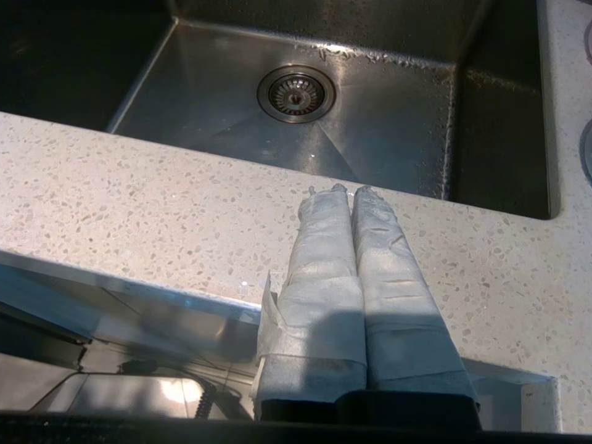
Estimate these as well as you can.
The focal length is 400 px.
Checking: how far is the steel sink located at x=221, y=105 from my camera right now (centimetres)? No need to be exact. Leave out the unit.
60

When you look at this photo, can you tell me which of the two, pixel x=90, y=349 or pixel x=143, y=386, is positioned farther away from the camera that took it?
pixel x=90, y=349

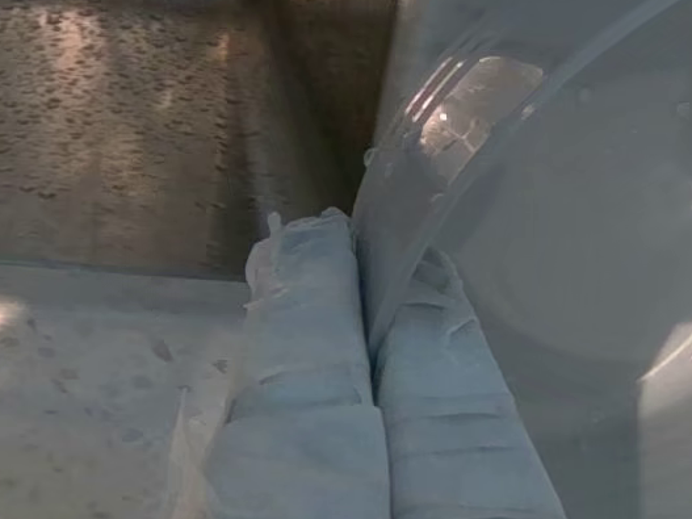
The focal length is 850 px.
Checking: how far is pixel x=586, y=239 from my camera right now (centimetres)? No need to be exact. Leave out the unit.
18

When you look at this photo, can you tell me which of the two, pixel x=151, y=363 or pixel x=37, y=111, is positioned farther away from the camera that took it?
pixel x=37, y=111

